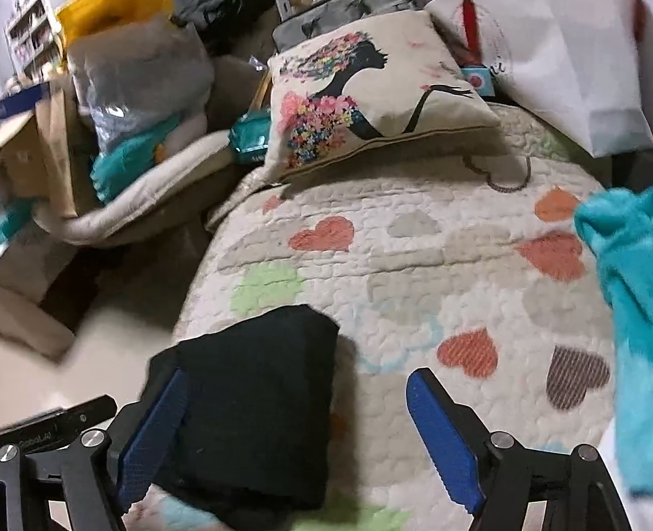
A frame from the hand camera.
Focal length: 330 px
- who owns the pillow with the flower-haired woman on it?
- Can't tell from the photo who owns it.
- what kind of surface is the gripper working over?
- a quilted cover with heart prints
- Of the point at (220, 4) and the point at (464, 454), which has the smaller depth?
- the point at (464, 454)
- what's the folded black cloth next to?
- It's next to the gripper's left finger, between the two blue pads.
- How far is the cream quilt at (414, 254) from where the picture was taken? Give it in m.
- 0.406m
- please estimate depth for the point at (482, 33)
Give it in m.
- 0.438m
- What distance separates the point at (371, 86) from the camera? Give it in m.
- 0.443m
